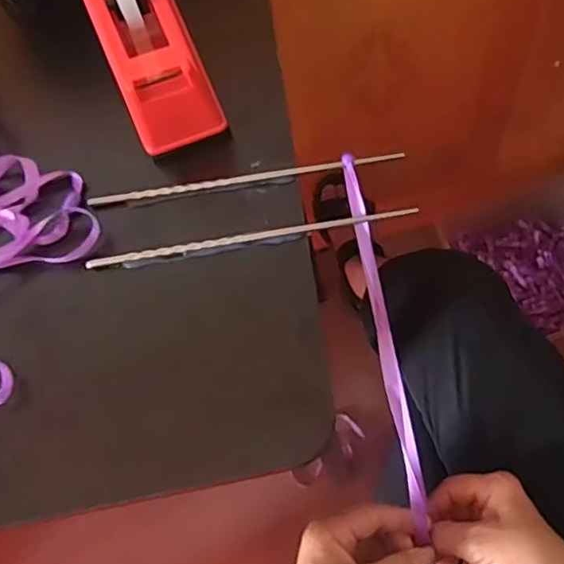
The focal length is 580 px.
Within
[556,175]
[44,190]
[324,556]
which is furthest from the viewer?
[556,175]

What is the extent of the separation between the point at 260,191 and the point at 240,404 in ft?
0.502

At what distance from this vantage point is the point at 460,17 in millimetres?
734

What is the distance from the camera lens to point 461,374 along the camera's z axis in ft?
1.541

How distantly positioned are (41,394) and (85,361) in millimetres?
30

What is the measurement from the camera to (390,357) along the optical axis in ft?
1.345

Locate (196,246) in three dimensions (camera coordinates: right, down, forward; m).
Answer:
(-0.054, -0.025, 0.411)

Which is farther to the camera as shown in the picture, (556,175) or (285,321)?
(556,175)

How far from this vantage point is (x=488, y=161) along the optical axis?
1025mm

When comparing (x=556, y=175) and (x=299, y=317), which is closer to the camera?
(x=299, y=317)

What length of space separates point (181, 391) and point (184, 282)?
0.073 metres

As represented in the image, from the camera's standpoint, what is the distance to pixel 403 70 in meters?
0.801

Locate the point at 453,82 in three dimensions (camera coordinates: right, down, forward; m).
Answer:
(0.263, -0.306, 0.846)

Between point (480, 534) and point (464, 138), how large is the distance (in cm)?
73.8

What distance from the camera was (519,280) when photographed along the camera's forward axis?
1056 mm

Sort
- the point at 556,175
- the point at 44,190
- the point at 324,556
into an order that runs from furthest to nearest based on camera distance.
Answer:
1. the point at 556,175
2. the point at 44,190
3. the point at 324,556

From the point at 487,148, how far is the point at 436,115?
0.157 meters

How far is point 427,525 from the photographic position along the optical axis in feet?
1.345

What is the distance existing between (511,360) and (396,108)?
1.713ft

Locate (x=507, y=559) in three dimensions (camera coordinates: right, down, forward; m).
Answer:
(0.149, 0.182, 0.367)

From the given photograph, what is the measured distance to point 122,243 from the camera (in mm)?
445

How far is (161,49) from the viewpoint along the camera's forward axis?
0.405 m
